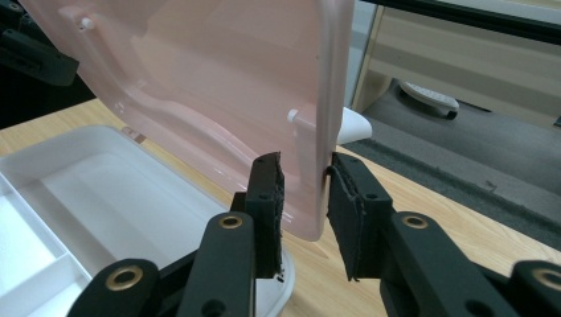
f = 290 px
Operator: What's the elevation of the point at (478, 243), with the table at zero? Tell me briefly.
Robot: Its height is 0.0 centimeters.
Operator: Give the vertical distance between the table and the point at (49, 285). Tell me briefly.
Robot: Its height is 2.6 centimeters.
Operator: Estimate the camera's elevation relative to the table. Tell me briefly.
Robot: The camera is at 27.2 centimeters.
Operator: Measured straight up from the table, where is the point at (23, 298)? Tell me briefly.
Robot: Its height is 2.9 centimeters.
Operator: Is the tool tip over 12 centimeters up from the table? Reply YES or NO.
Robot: YES
